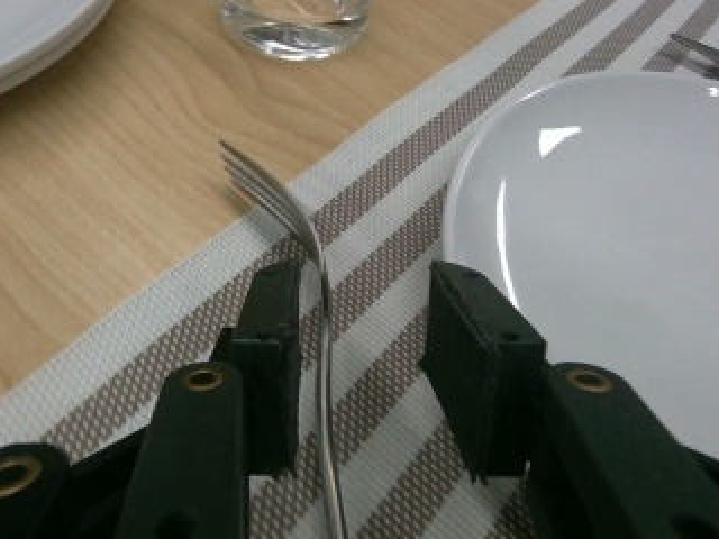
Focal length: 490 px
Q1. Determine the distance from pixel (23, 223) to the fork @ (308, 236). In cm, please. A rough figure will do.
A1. 8 cm.

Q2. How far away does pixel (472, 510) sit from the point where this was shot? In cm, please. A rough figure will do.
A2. 12 cm.

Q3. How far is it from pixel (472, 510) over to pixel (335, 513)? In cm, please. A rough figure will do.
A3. 3 cm.

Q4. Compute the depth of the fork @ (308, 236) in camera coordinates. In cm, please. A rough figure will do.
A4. 14 cm.

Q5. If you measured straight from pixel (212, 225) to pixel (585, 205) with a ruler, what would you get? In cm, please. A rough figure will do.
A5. 12 cm.

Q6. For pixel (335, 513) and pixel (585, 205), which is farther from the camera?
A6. Pixel (585, 205).

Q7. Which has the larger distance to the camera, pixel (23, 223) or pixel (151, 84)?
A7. Pixel (151, 84).

